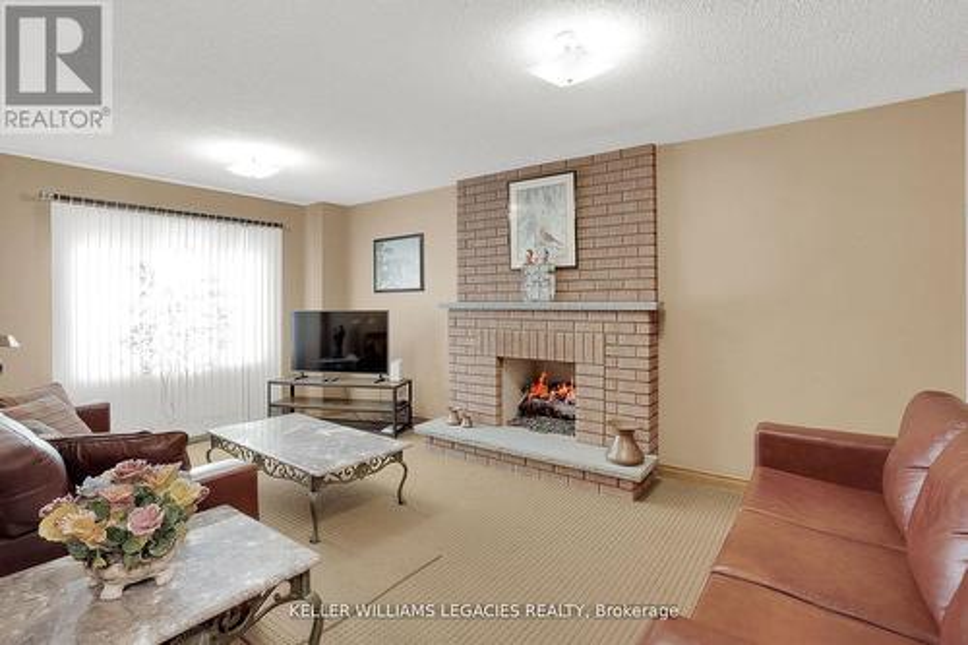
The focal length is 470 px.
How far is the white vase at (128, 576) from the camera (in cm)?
119.5
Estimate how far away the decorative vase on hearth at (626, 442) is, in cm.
313.1
